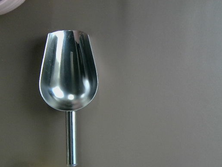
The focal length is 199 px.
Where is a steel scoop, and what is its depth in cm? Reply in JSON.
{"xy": [69, 69], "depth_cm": 36.0}
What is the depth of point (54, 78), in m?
0.353
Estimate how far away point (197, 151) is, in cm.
42.8
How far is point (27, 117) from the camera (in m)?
0.380
